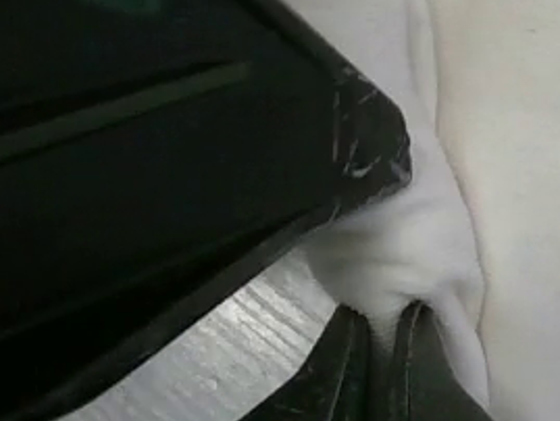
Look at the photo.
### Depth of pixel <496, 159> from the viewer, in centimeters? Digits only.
15.4

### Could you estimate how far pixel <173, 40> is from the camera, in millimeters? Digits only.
93

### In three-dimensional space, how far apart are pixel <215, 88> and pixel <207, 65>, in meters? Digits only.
0.003

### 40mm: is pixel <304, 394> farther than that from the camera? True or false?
True

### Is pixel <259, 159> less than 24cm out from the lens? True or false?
True

